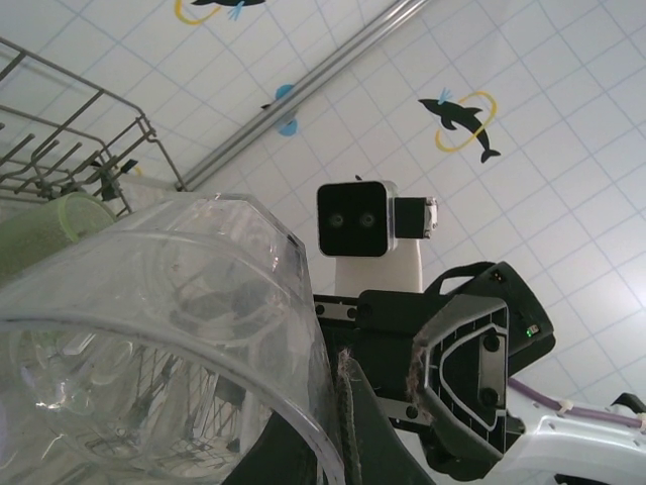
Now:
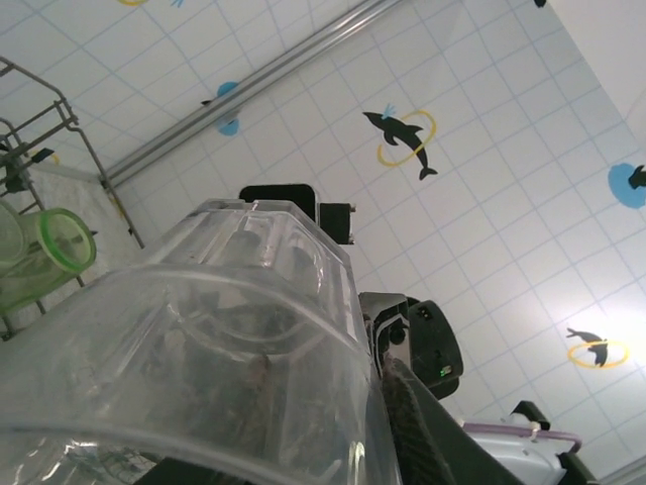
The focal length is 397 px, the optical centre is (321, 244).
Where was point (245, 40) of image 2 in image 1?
[298, 43]
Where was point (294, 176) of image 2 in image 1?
[353, 169]
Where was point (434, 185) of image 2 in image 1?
[497, 167]
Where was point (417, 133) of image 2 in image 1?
[476, 115]
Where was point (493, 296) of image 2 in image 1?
[569, 279]
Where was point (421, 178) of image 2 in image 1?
[483, 161]
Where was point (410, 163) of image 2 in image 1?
[470, 146]
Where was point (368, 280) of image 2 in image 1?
[432, 268]
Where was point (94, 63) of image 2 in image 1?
[166, 80]
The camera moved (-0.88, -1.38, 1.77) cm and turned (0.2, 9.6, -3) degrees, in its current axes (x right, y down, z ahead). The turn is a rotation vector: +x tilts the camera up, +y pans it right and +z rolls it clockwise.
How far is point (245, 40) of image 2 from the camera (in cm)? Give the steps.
Same point in image 1: (298, 43)
Lens distortion: small
Corrected for the turn = (298, 43) rotated by (-0.2, -9.6, 3) degrees = (241, 38)
Disparity in x = 241 - 245 = -4 px, too small to triangulate
Depth by eye ~ 68.2 cm
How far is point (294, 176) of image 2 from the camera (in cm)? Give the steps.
Same point in image 1: (353, 169)
Lens distortion: small
Corrected for the turn = (353, 169) rotated by (-0.2, -9.6, 3) degrees = (290, 170)
Disparity in y = 170 - 176 = -6 px, too small to triangulate
Depth by eye ~ 81.2 cm
